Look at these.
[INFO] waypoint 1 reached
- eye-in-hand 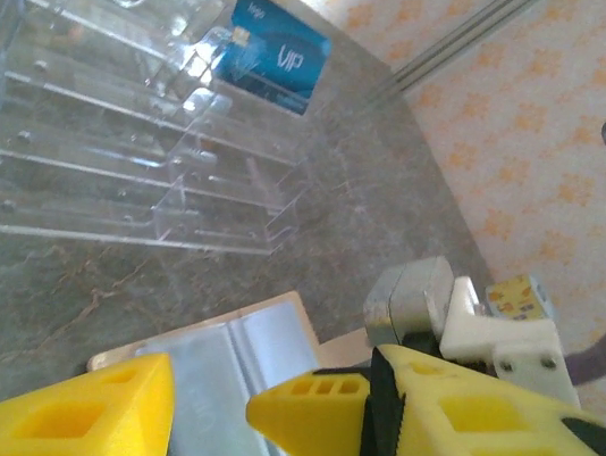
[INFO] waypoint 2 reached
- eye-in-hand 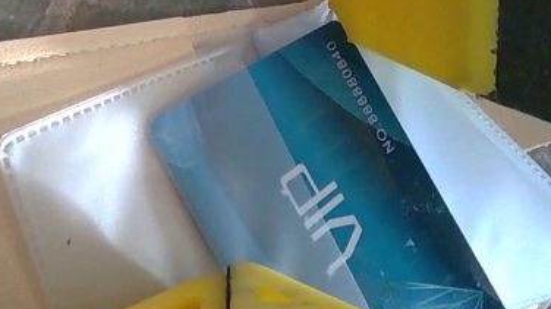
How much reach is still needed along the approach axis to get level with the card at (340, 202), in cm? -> Around 2.2 centimeters.
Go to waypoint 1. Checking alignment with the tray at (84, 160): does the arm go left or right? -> Left.
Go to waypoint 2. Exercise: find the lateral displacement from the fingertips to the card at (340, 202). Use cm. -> 2.0 centimeters to the right.
